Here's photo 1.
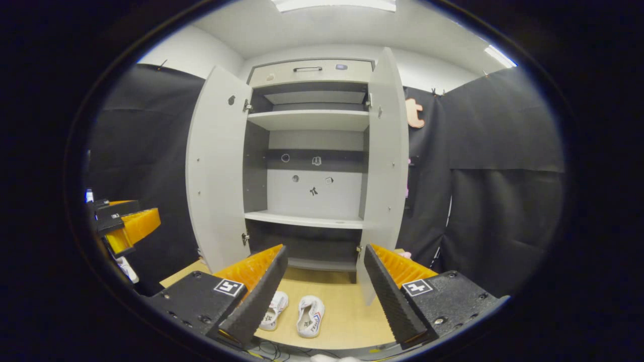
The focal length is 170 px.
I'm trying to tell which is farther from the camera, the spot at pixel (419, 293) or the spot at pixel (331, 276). The spot at pixel (331, 276)
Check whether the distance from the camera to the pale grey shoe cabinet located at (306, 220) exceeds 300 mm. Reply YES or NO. YES
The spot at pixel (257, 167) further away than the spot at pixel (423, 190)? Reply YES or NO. NO
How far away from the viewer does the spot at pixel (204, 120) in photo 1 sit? 315 mm
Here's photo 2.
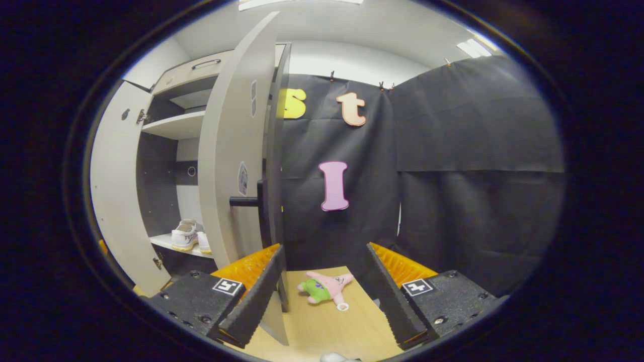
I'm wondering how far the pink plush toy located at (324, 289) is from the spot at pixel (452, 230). 714 mm
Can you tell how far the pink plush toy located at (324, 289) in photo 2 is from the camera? 553 mm
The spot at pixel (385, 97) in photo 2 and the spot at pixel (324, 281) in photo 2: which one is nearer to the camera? The spot at pixel (324, 281) in photo 2
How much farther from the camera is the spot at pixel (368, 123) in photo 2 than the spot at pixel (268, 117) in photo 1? 396 mm
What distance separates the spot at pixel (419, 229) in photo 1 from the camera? 1040 mm
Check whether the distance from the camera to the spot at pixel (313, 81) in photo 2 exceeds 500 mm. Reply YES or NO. YES
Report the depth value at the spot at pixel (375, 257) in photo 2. 116 mm
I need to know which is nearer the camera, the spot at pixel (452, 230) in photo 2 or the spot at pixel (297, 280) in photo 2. The spot at pixel (452, 230) in photo 2
